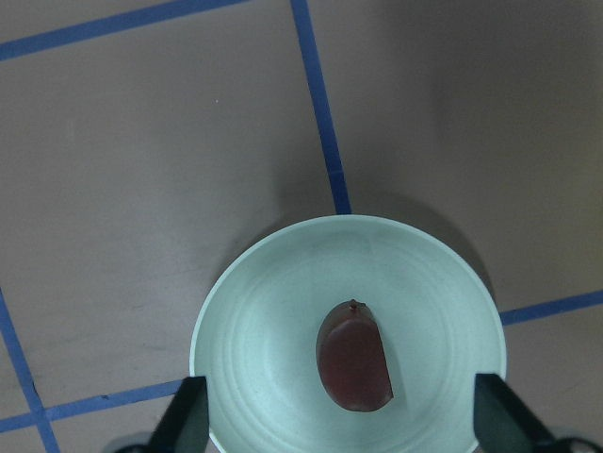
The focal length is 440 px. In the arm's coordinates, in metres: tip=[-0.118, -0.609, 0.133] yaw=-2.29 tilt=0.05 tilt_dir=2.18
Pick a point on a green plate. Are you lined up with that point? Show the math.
Green plate: pixel (265, 310)
Going straight down, the gripper lands at: (325, 284)
Gap right in the picture ≈ -0.040 m
Gap up in the picture ≈ -0.018 m
Picture right, in the arm's axes = (cos(yaw), sin(yaw)) = (cos(-2.29), sin(-2.29)) = (-0.659, -0.752)
Picture up, in the arm's axes = (-sin(yaw), cos(yaw)) = (0.752, -0.659)
Move = gap right × picture right + gap up × picture up = -0.040 × (-0.659, -0.752) + (-0.018) × (0.752, -0.659) = (0.013, 0.042) m
Target = tip + move = (-0.118, -0.609) + (0.013, 0.042) = (-0.105, -0.567) m
Length of the move = √(0.013² + 0.042²) = 0.044 m
Lined up (within 0.02 m)? 0.044 ≥ 0.02, so no
